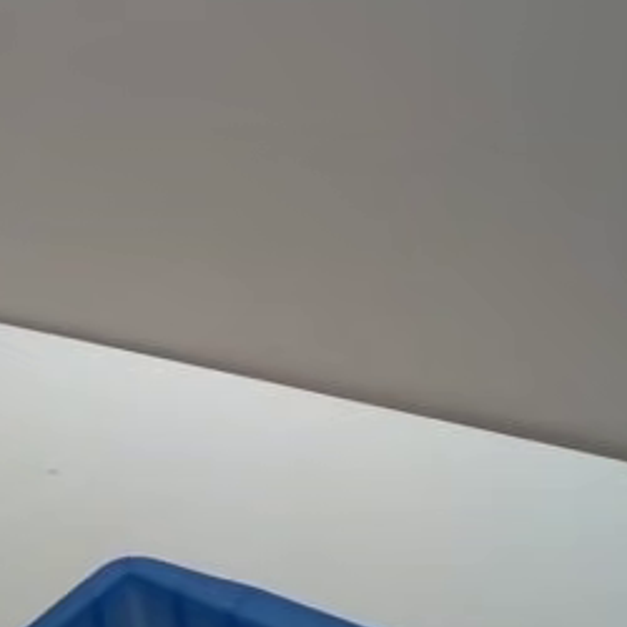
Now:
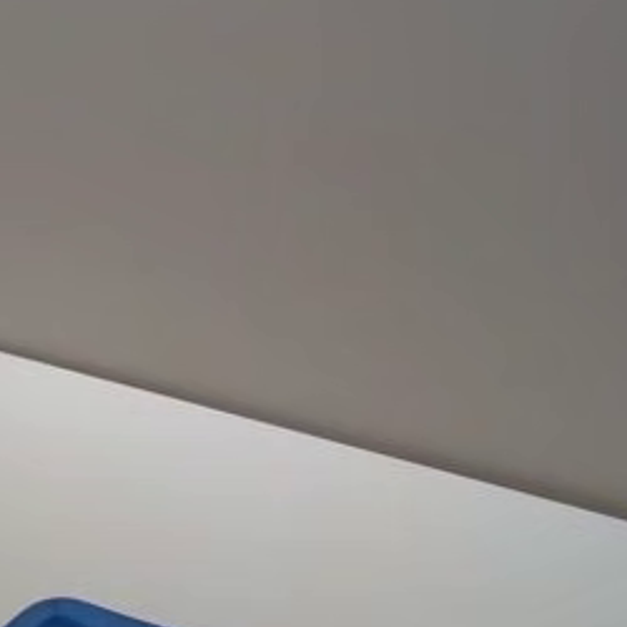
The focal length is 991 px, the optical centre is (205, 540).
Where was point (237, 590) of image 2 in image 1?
[311, 557]
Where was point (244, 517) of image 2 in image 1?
[319, 488]
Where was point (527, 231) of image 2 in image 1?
[602, 185]
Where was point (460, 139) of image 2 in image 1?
[529, 95]
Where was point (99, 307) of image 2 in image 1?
[175, 290]
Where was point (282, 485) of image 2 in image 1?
[357, 455]
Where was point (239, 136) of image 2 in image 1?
[306, 109]
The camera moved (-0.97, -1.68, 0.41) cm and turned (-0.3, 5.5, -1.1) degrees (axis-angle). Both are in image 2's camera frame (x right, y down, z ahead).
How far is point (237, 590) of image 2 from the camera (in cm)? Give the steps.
Match in image 1: (311, 557)
Lens distortion: small
Without the rotation = (311, 557) rotated by (0.3, -5.5, 1.1) degrees = (215, 553)
Shift in y = 553 - 590 = -37 px
Pixels from centre = 553 - 540 = 13 px
Depth = (focal length · move down - pixels from centre · move ahead) / shift = (991 · (-1.68) - 13 · 0.41) / (-37) = (-1664.88 - 5.33) / (-37) = -1670.21 / (-37) = 45.1 cm
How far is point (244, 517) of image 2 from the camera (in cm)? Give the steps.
Match in image 1: (319, 488)
Lens distortion: small
Without the rotation = (319, 488) rotated by (0.3, -5.5, 1.1) degrees = (224, 484)
Shift in y = 484 - 517 = -33 px
Pixels from centre = 484 - 540 = -56 px
Depth = (focal length · move down - pixels from centre · move ahead) / shift = (991 · (-1.68) - (-56) · 0.41) / (-33) = (-1664.88 - (-22.96)) / (-33) = -1641.92 / (-33) = 49.8 cm
